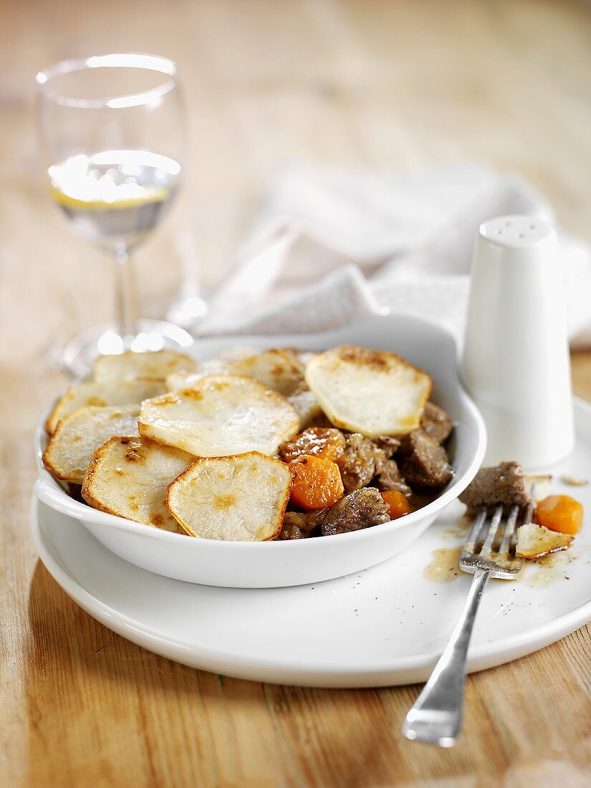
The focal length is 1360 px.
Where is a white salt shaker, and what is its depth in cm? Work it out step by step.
Pixel: (519, 344)
Edges: (509, 215), (530, 469)
Span in the image = √((530 − 509)² + (469 − 215)²) = 255 px
True span ≈ 10.6 cm
Distance = focal length × true span / span in the image = 1360 × 10.6 / 255 = 56.5 cm
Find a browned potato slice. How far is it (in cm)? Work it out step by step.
Pixel: (220, 417)
Edges: (140, 417), (297, 417)
Span in the image = 297 − 140 = 157 px
True span ≈ 6.1 cm
Distance = focal length × true span / span in the image = 1360 × 6.1 / 157 = 52.8 cm
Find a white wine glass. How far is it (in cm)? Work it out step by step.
Pixel: (113, 175)
Edges: (109, 55), (120, 351)
Span in the image = √((120 − 109)² + (351 − 55)²) = 296 px
True span ≈ 14.9 cm
Distance = focal length × true span / span in the image = 1360 × 14.9 / 296 = 68.5 cm
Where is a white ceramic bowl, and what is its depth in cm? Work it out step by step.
Pixel: (299, 551)
Edges: (91, 557), (465, 396)
Span in the image = √((465 − 91)² + (557 − 396)²) = 407 px
True span ≈ 14.9 cm
Distance = focal length × true span / span in the image = 1360 × 14.9 / 407 = 49.8 cm
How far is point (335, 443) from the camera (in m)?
0.528
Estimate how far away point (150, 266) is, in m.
0.815
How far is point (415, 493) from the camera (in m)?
0.549
